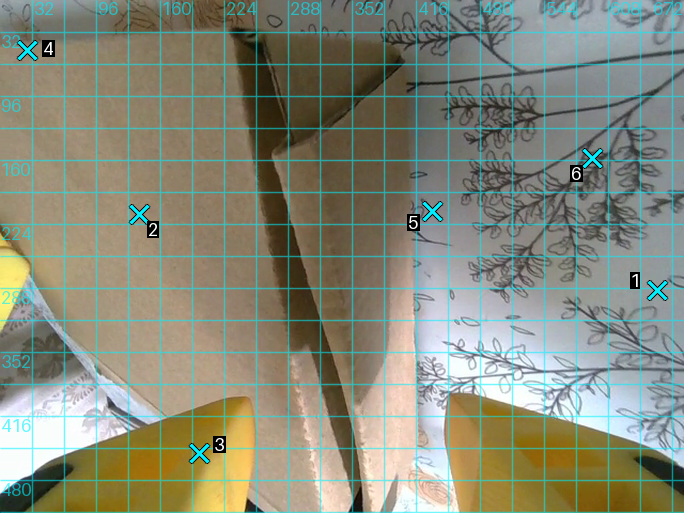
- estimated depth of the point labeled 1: 3.3 in
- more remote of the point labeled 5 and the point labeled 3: The point labeled 5
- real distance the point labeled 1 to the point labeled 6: 1.2 in
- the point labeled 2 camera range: 3.8 in
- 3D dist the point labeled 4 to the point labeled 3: 3.7 in
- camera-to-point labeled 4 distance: 3.6 in
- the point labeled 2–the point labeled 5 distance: 2.8 in
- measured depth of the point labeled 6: 3.1 in
